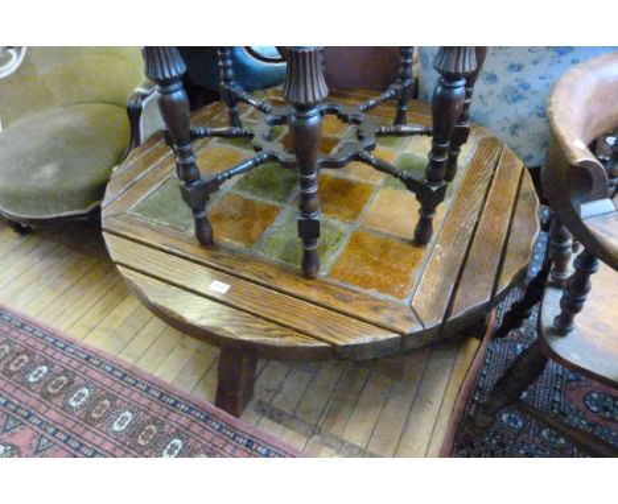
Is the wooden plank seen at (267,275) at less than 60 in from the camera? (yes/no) yes
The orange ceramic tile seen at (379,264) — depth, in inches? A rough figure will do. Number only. 49
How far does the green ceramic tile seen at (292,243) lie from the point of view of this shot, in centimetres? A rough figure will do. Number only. 130
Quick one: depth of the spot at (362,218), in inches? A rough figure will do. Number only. 53
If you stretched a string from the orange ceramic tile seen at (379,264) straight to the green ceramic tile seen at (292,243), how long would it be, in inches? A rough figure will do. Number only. 7
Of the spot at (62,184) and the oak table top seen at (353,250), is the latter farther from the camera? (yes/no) no
